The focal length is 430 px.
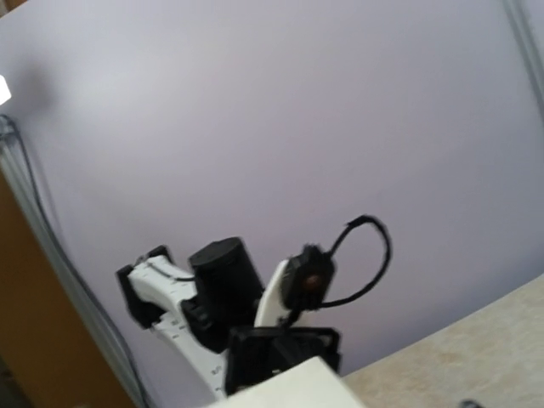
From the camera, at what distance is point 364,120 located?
79.7 centimetres

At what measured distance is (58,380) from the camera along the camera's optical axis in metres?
1.462

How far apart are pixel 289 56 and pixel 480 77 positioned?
386 millimetres

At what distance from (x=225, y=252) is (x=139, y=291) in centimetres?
28.9

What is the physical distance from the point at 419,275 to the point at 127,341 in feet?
2.015

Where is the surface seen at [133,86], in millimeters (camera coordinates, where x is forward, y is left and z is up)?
(764, 248, 217)

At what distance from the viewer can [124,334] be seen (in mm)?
842

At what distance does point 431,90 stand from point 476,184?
0.212 metres

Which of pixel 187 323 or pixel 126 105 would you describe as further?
pixel 126 105

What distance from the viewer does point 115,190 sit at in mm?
794

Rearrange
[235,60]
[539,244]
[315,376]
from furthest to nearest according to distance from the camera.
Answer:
[539,244] > [235,60] > [315,376]

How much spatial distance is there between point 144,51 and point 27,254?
96.0 cm

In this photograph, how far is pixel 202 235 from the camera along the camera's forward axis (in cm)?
81.7

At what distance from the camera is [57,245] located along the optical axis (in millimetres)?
784

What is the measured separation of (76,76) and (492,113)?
2.672 ft

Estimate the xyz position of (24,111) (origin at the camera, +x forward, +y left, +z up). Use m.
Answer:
(0.758, 0.468, 0.178)

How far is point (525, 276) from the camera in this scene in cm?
87.1

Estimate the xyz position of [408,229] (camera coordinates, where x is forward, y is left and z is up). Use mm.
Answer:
(837, -279, -49)

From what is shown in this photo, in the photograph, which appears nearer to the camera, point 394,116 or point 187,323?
point 187,323

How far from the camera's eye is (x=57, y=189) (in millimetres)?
787

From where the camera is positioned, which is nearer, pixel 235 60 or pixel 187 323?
pixel 187 323

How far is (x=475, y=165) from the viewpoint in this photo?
823 millimetres

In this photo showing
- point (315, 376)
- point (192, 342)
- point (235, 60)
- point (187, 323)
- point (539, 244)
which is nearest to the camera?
point (315, 376)
